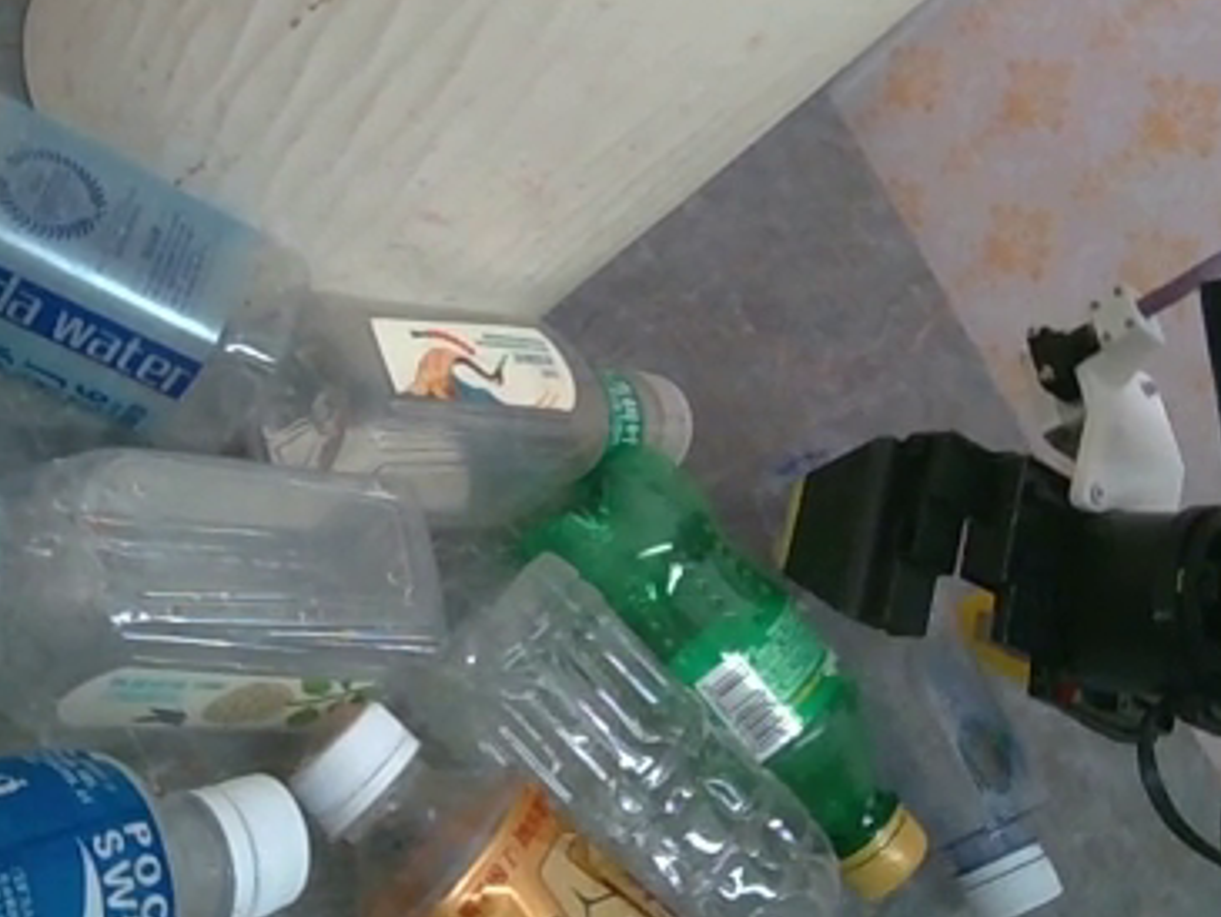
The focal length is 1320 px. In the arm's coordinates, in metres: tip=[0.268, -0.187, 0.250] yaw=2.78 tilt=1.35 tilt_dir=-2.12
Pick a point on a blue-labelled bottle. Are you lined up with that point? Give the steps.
Blue-labelled bottle: at (78, 908)
Spot straight below the gripper: below the picture
Gap right in the picture ~ 0.022 m
Gap up in the picture ~ 0.054 m
Picture right, in the arm's axes = (cos(yaw), sin(yaw)) = (cos(2.78), sin(2.78)) = (-0.935, 0.354)
Picture up, in the arm's axes = (-sin(yaw), cos(yaw)) = (-0.354, -0.935)
Move = gap right * picture right + gap up * picture up = 0.022 * (-0.935, 0.354) + 0.054 * (-0.354, -0.935) = (-0.040, -0.043) m
Target = tip + move = (0.268, -0.187) + (-0.040, -0.043) = (0.228, -0.230) m
Length of the move = sqrt((-0.040)**2 + (-0.043)**2) = 0.059 m
Lined up (within 0.02 m)? 0.059 >= 0.02, so no
